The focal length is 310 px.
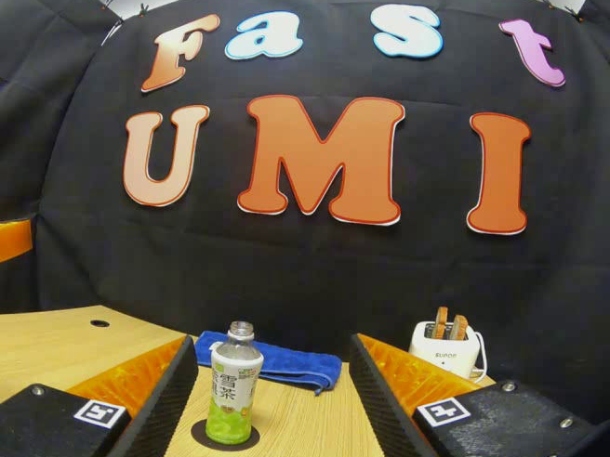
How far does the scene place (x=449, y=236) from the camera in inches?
21.34

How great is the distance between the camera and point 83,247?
0.691 meters

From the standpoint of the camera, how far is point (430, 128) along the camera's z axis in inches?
21.89

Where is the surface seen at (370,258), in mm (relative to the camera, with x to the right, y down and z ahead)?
(131, 69, 580)

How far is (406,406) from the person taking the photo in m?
0.082

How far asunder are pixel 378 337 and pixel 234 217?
434mm

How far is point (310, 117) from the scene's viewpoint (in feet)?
2.007

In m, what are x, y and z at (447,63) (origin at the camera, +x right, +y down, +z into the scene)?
(0.371, -0.449, 0.566)

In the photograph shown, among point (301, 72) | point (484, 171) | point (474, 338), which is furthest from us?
point (301, 72)

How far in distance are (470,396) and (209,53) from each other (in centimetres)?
98.1

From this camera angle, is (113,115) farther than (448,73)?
Yes

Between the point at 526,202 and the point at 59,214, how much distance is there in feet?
4.153

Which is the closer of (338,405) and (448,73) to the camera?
(338,405)

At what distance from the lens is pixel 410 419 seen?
7.2 centimetres

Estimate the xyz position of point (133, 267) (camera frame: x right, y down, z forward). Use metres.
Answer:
(-0.448, 0.123, 0.684)

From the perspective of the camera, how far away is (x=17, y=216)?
62.1 cm

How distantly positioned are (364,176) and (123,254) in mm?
646

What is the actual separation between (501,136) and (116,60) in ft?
4.216

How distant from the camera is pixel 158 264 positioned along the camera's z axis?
673 millimetres

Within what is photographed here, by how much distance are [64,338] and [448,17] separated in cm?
138.8

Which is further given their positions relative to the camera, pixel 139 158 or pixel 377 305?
pixel 139 158

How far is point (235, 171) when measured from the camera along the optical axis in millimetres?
639

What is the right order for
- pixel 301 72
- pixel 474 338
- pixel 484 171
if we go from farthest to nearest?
pixel 301 72
pixel 484 171
pixel 474 338
